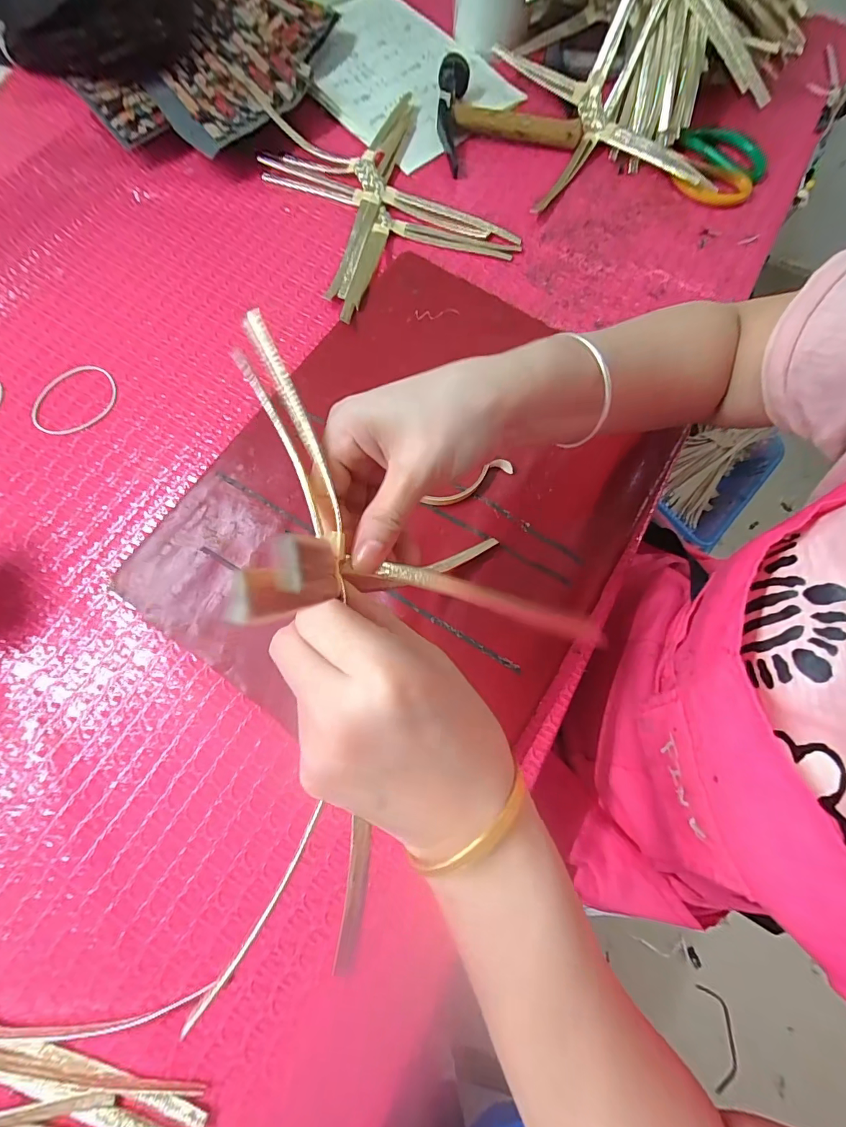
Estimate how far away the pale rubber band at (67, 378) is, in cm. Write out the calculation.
Opposite edges: (31, 423), (116, 381)
True size ~ 8.2 cm
Apparent size = sqrt((116 - 31)**2 + (423 - 381)**2) = 95 px
Focal length ~ 430 px
Distance = focal length * true size / apparent size = 430 * 8.2 / 95 = 37.1 cm
